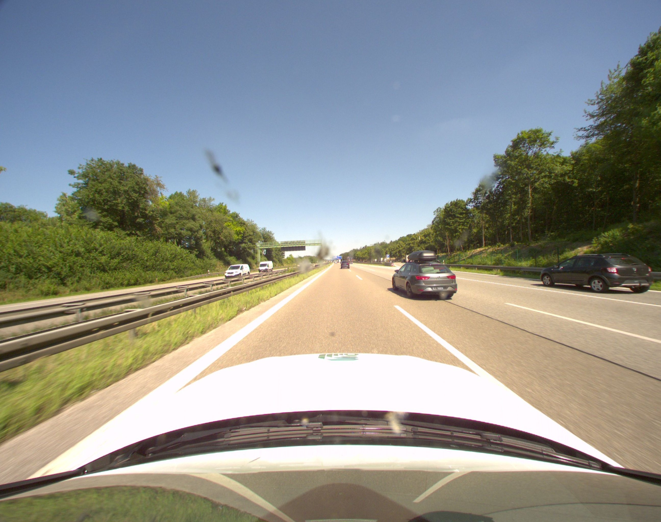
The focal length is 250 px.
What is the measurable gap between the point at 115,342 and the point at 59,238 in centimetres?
3278

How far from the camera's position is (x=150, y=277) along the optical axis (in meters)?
33.6

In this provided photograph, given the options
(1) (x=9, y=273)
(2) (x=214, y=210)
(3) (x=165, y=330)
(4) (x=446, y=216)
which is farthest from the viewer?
(2) (x=214, y=210)

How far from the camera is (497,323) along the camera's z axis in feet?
19.6

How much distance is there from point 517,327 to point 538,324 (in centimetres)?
66

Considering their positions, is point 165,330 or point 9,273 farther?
point 9,273

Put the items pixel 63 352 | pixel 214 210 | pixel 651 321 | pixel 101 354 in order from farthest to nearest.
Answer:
pixel 214 210 > pixel 651 321 > pixel 101 354 > pixel 63 352

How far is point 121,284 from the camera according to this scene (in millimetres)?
28869

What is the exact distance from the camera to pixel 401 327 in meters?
5.78

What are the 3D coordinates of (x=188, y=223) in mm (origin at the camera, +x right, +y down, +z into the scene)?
(-27962, -6755, 47174)

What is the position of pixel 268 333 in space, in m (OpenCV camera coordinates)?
(-1.47, 1.61, 5.46)

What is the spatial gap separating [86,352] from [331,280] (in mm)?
17665

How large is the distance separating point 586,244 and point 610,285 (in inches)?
648

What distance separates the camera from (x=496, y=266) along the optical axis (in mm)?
28092

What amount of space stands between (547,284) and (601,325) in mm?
10588

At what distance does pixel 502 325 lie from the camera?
5777 mm

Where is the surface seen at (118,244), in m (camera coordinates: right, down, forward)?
(-28.01, -1.97, 32.01)

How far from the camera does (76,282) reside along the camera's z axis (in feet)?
80.7

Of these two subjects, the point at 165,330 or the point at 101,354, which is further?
the point at 165,330

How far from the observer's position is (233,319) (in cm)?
679

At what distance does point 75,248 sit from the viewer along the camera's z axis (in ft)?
85.4

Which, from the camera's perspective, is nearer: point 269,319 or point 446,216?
point 269,319

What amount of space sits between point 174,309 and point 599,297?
46.7 feet
